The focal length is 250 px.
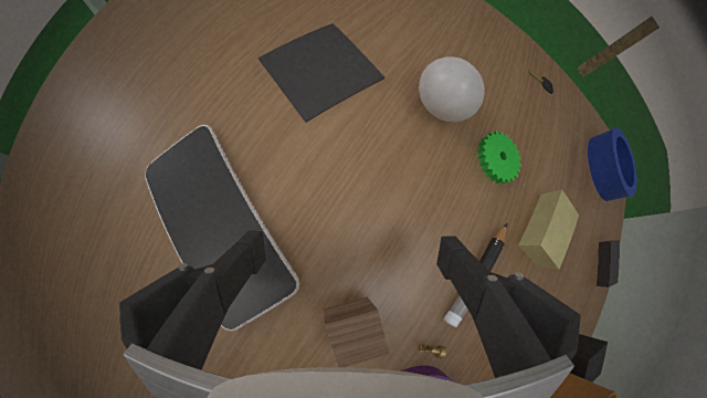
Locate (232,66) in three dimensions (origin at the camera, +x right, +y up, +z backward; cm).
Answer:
(-11.3, 12.3, -19.4)

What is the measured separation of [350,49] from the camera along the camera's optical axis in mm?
210

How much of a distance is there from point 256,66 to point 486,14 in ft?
1.044

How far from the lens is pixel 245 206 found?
6.79 inches

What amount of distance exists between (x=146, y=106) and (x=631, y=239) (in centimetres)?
92.7

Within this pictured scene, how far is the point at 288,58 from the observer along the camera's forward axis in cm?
20.0

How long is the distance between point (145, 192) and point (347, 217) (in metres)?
0.179

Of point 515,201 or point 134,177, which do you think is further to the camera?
point 515,201

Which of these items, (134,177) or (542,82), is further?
(542,82)

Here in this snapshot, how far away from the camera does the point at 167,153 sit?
0.550 feet

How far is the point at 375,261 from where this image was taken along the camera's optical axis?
188 mm

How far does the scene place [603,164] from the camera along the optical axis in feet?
0.725

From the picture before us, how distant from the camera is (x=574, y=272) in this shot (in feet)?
0.719

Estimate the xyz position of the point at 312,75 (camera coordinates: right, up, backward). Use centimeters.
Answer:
(-3.6, 10.7, -20.1)

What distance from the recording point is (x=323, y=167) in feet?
0.633

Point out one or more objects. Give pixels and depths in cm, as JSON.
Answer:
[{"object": "ball", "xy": [451, 88], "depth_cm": 16.5}, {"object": "cube", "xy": [355, 332], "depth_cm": 14.5}, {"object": "marker", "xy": [488, 262], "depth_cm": 18.8}, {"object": "tile", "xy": [319, 70], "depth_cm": 20.2}, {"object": "gear", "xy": [493, 160], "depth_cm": 20.5}, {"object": "bolt", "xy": [433, 349], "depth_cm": 17.6}]

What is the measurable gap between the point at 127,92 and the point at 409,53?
0.302 meters

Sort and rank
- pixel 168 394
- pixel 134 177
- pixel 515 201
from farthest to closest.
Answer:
pixel 515 201
pixel 134 177
pixel 168 394
